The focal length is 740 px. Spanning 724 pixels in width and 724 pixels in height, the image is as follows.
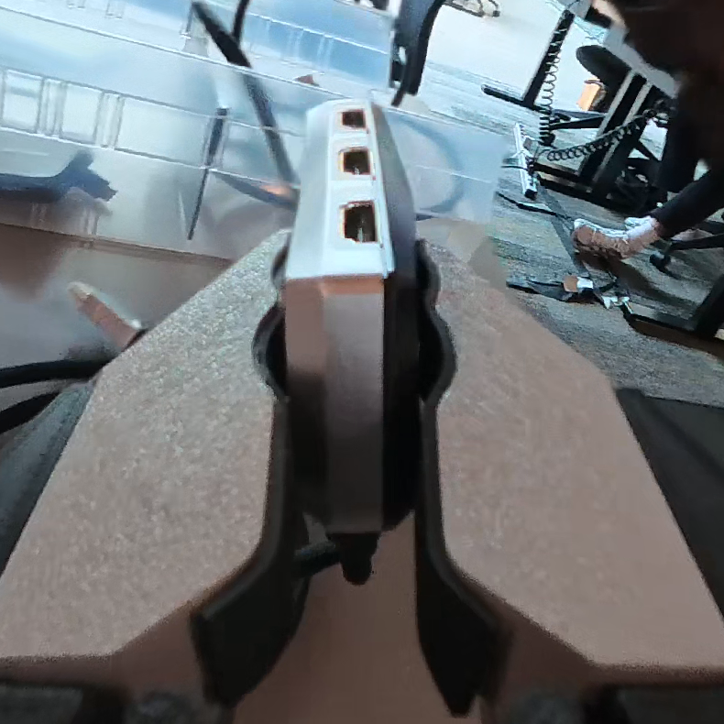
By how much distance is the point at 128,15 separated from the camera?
0.464 m

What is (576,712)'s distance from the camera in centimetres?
6.3

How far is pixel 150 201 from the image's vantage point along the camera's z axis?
34.7cm

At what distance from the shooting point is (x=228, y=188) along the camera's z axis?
352 mm

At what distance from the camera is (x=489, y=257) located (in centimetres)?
56.9

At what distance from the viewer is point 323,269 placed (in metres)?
0.094

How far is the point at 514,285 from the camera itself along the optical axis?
228.9 cm

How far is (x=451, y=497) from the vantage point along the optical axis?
80 millimetres

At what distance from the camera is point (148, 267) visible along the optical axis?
1.154 feet
